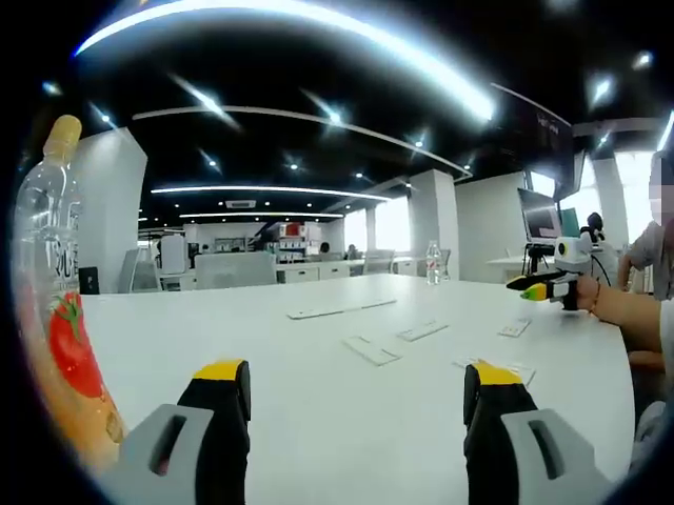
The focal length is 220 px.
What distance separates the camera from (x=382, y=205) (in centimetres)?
602.2

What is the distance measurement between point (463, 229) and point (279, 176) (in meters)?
4.30

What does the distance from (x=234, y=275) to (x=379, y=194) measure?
17.039 feet

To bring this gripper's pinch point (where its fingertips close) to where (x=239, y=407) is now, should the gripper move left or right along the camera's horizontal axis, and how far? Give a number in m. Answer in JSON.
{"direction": "left", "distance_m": 0.041}

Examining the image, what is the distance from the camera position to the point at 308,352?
0.30m

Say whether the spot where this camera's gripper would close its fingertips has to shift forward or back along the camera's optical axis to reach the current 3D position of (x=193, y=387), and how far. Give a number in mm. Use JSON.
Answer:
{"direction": "back", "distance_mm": 62}

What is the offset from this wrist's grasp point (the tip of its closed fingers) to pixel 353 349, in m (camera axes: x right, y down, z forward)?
(0.004, 0.083, 0.187)

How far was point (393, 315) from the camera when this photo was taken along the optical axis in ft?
1.58

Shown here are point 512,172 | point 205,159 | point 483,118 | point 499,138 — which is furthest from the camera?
point 512,172

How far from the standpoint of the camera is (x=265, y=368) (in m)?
0.25

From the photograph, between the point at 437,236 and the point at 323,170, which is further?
the point at 323,170

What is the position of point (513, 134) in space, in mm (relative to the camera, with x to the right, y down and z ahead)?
(2559, -1998, 2422)

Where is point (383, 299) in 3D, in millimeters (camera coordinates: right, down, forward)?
(92, 117, 646)

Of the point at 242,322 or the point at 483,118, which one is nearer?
the point at 242,322

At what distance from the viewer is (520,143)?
2587mm

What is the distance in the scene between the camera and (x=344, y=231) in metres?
6.23

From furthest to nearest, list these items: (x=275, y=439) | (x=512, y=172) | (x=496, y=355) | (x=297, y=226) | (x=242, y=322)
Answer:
(x=297, y=226)
(x=512, y=172)
(x=242, y=322)
(x=496, y=355)
(x=275, y=439)

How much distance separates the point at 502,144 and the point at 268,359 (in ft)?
14.05

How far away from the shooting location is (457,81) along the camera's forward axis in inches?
66.20

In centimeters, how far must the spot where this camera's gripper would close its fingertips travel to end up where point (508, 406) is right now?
9.3

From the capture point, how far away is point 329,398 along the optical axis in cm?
19.0

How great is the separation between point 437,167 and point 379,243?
2625 mm

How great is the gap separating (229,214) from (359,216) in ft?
12.09

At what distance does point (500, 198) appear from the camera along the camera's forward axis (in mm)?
3819

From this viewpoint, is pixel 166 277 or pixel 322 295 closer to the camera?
pixel 322 295

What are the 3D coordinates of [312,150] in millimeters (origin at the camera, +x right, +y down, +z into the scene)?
(-719, -1936, 3593)

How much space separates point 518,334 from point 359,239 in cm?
586.8
